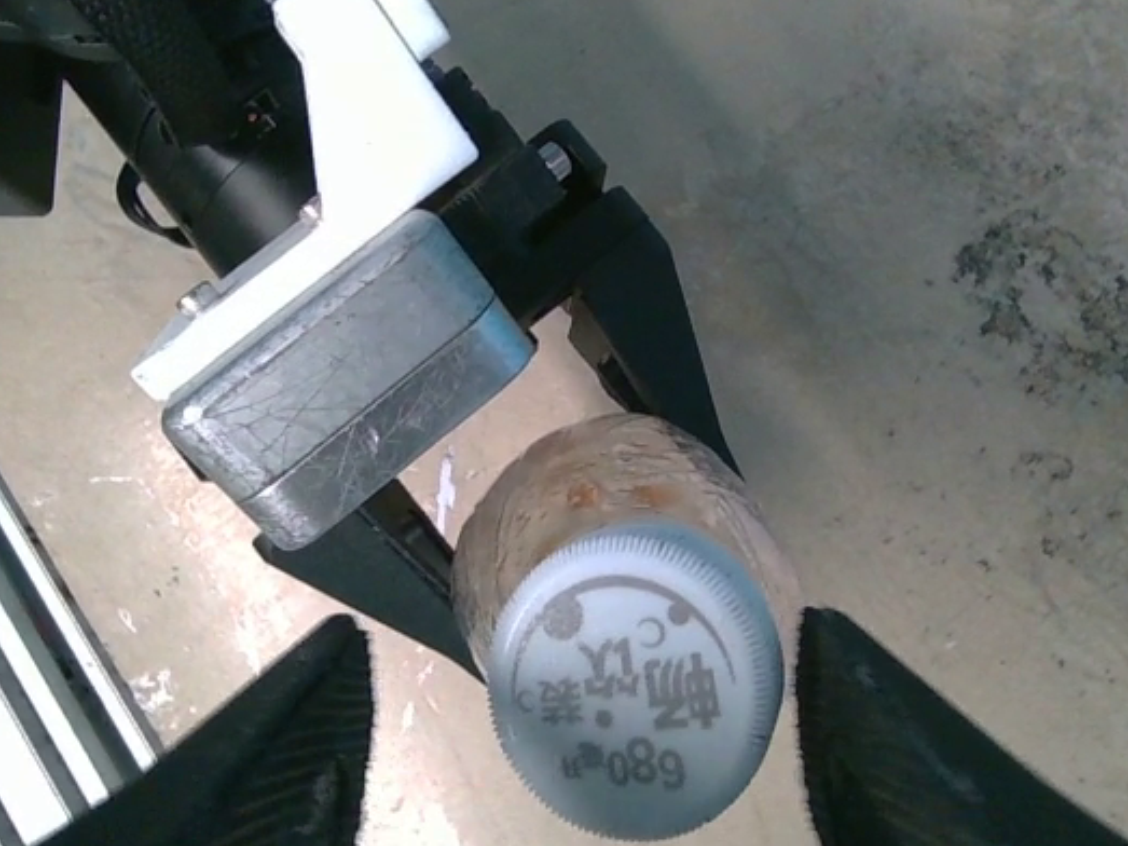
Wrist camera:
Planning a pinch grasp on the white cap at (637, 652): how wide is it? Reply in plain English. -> The white cap at (637, 652) measures 0.032 m across.
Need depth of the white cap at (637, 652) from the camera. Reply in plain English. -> The photo places the white cap at (637, 652) at a depth of 0.090 m.
